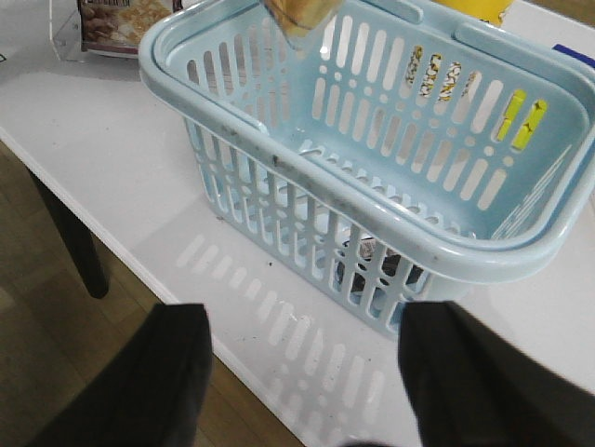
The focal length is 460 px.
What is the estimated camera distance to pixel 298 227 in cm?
36.5

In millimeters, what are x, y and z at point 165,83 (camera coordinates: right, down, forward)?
(-88, -88, 314)

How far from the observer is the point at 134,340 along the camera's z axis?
9.4 centimetres

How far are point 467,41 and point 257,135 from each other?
21.4 centimetres

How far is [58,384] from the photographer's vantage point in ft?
3.708

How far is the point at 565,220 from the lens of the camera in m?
0.250

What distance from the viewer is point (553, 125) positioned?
36.4 centimetres

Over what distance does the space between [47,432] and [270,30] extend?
1.374 feet

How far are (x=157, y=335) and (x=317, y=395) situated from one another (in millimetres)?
303

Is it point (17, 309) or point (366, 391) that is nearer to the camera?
point (366, 391)

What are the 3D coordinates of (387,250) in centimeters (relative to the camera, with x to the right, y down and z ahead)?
(6.5, 2.7, 32.3)

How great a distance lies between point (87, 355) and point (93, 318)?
0.102 meters

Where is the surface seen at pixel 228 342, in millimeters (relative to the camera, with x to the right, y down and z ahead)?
(-57, 111, 393)

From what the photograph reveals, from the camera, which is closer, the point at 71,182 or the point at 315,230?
the point at 315,230

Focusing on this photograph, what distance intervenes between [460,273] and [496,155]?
0.218m

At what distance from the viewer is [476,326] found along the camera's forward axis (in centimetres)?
9.5

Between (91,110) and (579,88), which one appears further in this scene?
(91,110)

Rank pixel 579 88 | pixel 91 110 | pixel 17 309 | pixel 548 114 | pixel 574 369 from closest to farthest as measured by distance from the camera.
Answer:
1. pixel 579 88
2. pixel 548 114
3. pixel 574 369
4. pixel 91 110
5. pixel 17 309

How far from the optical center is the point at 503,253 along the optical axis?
23.3 centimetres

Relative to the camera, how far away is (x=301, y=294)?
42.3 cm

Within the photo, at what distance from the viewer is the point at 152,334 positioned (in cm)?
9.6

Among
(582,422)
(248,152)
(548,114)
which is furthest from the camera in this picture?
(548,114)

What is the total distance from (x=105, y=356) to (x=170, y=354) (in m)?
1.229
